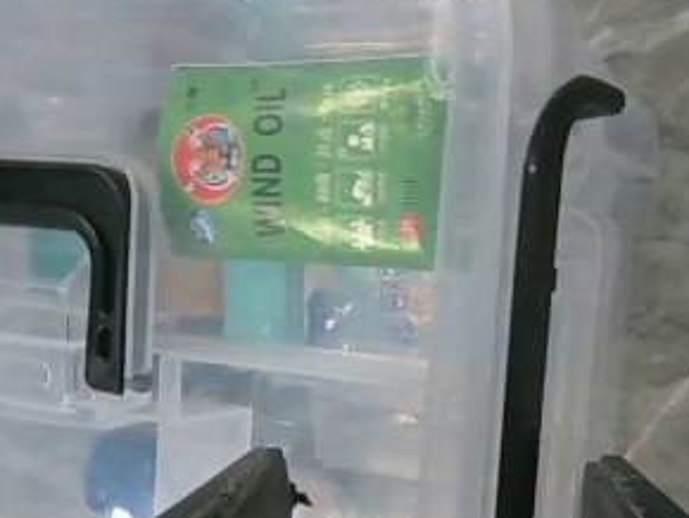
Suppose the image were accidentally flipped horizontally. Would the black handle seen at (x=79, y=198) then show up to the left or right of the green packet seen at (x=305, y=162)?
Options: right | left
right
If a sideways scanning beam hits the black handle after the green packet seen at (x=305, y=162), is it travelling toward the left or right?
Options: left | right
left
